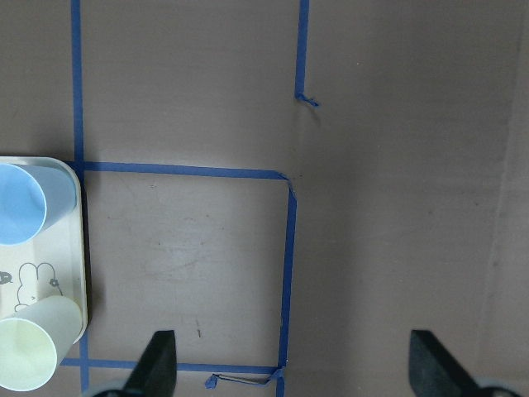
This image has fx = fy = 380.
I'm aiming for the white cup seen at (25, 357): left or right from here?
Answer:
Left.
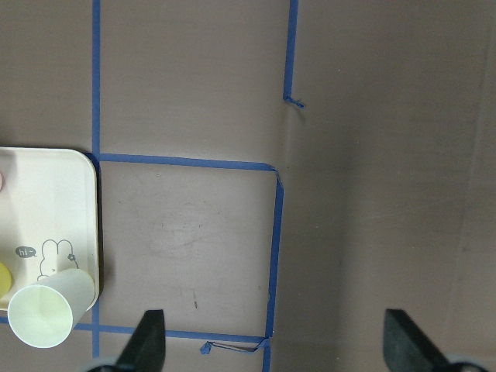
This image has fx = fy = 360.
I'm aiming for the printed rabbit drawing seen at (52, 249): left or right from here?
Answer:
Left.
